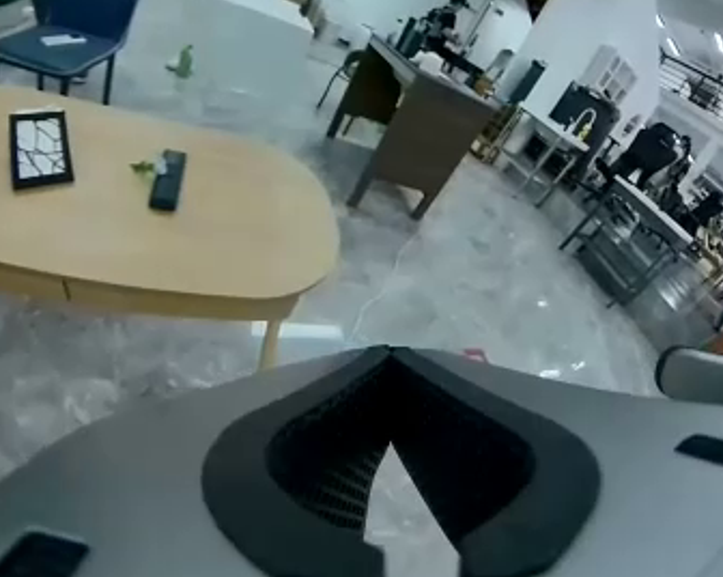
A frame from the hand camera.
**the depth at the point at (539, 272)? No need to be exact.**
2.0 metres

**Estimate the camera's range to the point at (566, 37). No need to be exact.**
2.3 metres

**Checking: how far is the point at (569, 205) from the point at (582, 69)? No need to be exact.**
1.6 metres

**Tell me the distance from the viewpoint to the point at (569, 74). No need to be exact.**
2.5 metres

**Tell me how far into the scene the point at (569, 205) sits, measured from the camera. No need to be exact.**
2.7 metres

